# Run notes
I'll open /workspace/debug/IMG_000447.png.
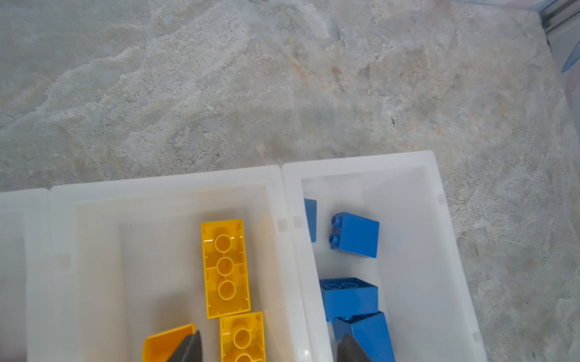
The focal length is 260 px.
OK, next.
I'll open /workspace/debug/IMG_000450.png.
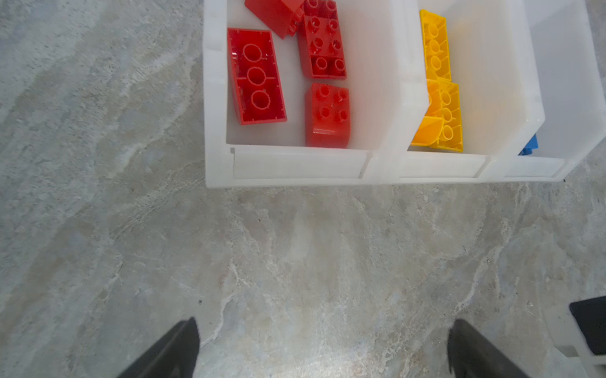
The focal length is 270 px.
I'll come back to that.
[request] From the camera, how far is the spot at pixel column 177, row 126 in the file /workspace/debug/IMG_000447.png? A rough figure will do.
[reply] 23 cm
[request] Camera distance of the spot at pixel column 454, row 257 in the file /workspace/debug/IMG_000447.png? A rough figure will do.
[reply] 19 cm
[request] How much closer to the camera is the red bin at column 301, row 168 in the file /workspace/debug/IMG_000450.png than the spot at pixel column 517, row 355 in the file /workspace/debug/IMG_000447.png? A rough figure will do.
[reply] 11 cm
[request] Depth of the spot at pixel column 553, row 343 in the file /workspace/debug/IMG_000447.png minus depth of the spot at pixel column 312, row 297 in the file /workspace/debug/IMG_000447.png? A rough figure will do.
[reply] 16 cm
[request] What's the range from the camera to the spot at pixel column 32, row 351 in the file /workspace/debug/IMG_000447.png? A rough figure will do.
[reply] 10 cm
